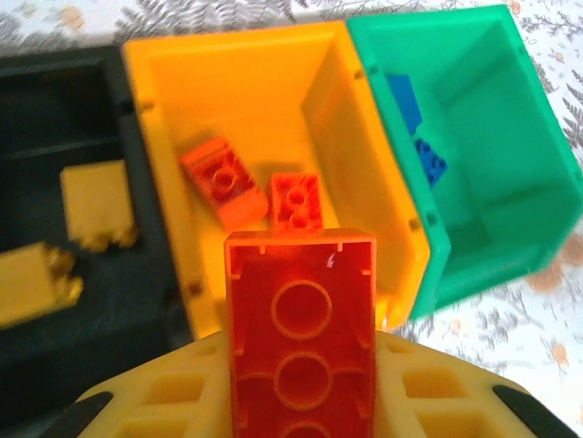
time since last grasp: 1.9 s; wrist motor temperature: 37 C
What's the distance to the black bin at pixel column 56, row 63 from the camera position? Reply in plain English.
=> The distance from the camera to the black bin at pixel column 56, row 63 comes out to 15.9 centimetres.
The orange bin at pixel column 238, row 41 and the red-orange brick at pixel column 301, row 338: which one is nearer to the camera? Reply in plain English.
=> Measured from the camera, the closer of the orange bin at pixel column 238, row 41 and the red-orange brick at pixel column 301, row 338 is the red-orange brick.
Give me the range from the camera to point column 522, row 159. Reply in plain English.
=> The camera depth at point column 522, row 159 is 24.1 centimetres.
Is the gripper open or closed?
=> Closed on a red brick
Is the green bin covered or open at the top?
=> The green bin is open at the top.
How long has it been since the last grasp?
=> It has been 1.9 s since the last grasp.
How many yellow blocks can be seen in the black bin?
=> Two yellow blocks can be seen in the black bin.
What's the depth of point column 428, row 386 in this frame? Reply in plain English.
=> From the lens, point column 428, row 386 is about 7.2 centimetres away.
